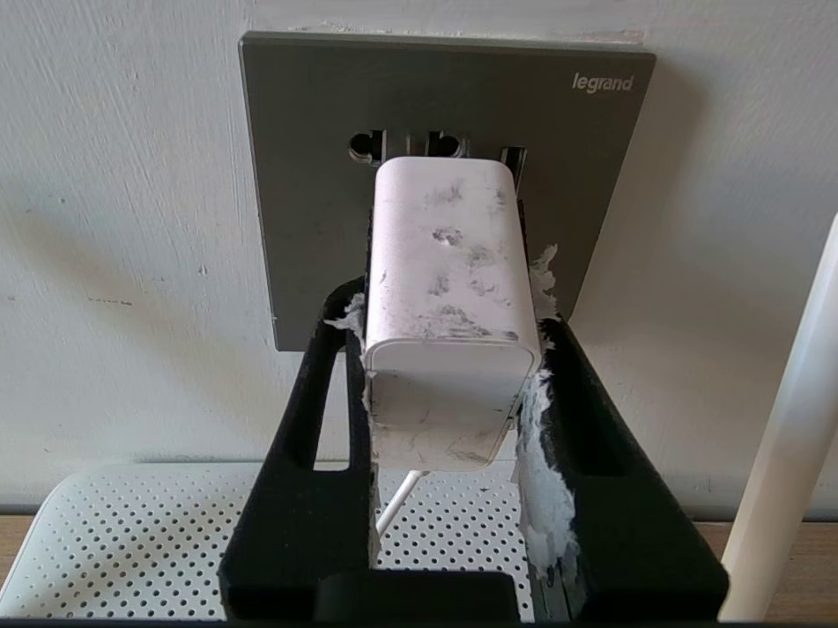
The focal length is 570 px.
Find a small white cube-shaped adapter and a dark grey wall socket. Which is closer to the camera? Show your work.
Small white cube-shaped adapter: pixel (451, 359), depth ≈ 9.9 cm
Dark grey wall socket: pixel (361, 99), depth ≈ 12.5 cm
Compare the depths: 9.9 < 12.5
Closer: small white cube-shaped adapter
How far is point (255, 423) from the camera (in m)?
0.210
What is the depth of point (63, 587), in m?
0.185
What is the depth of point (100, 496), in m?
0.210
